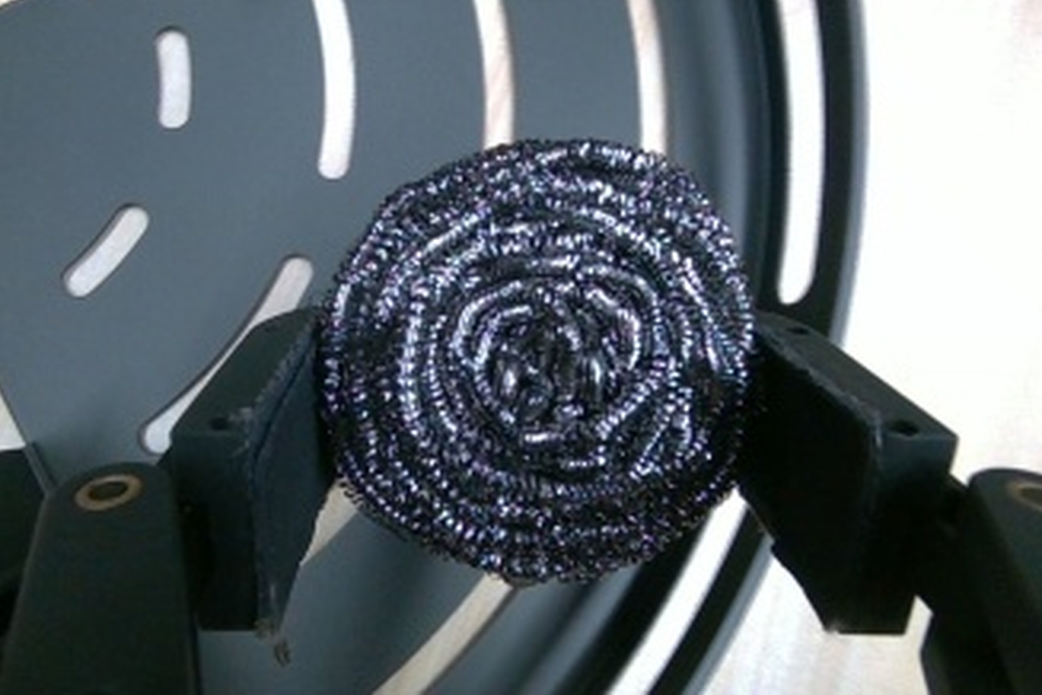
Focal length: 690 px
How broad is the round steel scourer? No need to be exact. roughly 47 millimetres
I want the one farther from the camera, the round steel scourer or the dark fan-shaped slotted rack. The dark fan-shaped slotted rack is farther.
